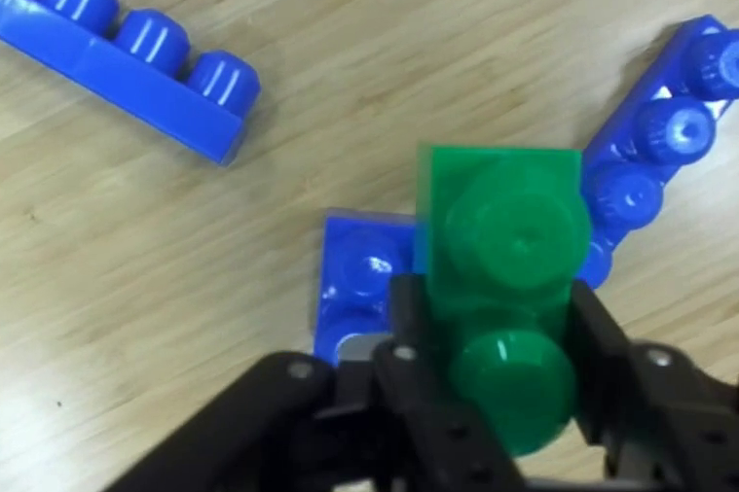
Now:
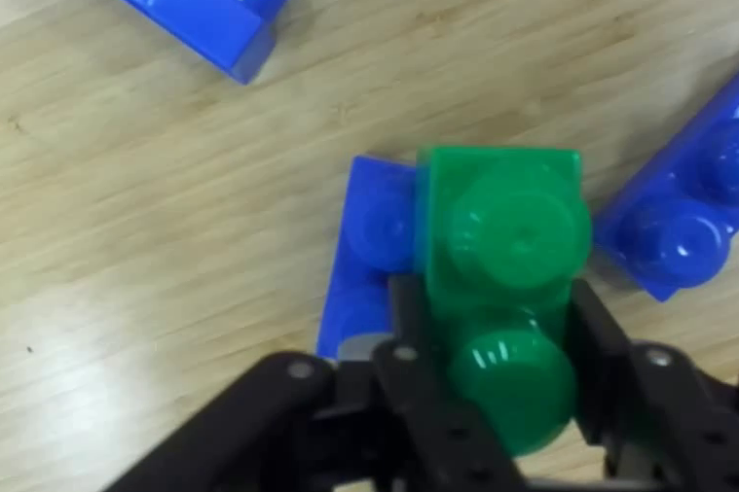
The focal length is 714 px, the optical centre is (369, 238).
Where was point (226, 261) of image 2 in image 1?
[222, 309]
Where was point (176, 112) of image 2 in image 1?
[169, 192]
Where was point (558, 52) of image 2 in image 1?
[470, 119]
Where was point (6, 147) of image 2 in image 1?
[23, 235]
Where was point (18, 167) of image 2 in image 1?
[36, 251]
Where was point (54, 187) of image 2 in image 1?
[68, 264]
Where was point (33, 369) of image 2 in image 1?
[63, 420]
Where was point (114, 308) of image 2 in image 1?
[130, 360]
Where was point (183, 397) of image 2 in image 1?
hidden
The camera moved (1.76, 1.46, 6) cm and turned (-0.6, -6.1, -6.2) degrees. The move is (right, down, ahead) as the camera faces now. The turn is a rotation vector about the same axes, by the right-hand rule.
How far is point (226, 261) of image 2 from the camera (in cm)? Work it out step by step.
Same point in image 1: (222, 309)
Lens distortion: small
Corrected for the turn = (222, 309) rotated by (0.6, 6.1, 6.2) degrees = (294, 288)
Shift in x = 294 − 226 = 68 px
Pixels from centre = 294 − 369 = -75 px
Depth = (focal length × move right − pixels from centre × move ahead) ÷ shift = (714 × 1.76 − (-75) × 6) ÷ 68 = (1256.64 − (-450)) ÷ 68 = 1706.64 ÷ 68 = 25.1 cm
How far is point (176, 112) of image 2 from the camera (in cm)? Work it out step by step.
Same point in image 1: (169, 192)
Lens distortion: small
Corrected for the turn = (169, 192) rotated by (0.6, 6.1, 6.2) degrees = (255, 169)
Shift in x = 255 − 176 = 79 px
Pixels from centre = 255 − 369 = -114 px
Depth = (focal length × move right − pixels from centre × move ahead) ÷ shift = (714 × 1.76 − (-114) × 6) ÷ 79 = (1256.64 − (-684)) ÷ 79 = 1940.64 ÷ 79 = 24.6 cm
